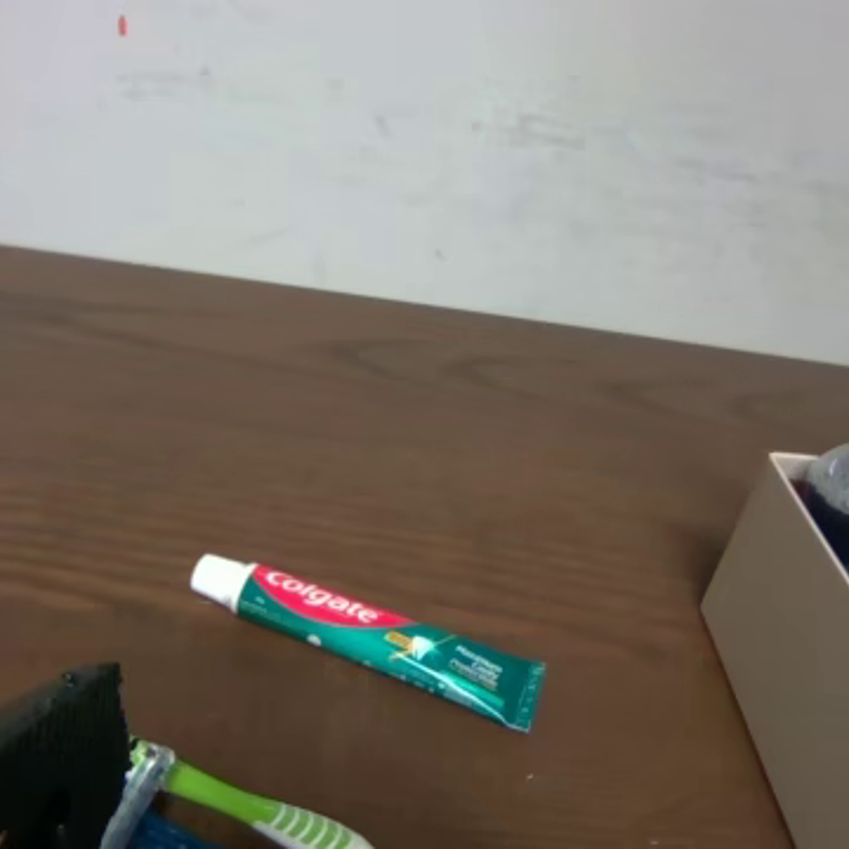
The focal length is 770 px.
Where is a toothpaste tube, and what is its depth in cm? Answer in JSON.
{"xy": [484, 680], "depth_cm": 29.3}
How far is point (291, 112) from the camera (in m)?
0.531
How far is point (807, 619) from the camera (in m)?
0.276
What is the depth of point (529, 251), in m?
0.594
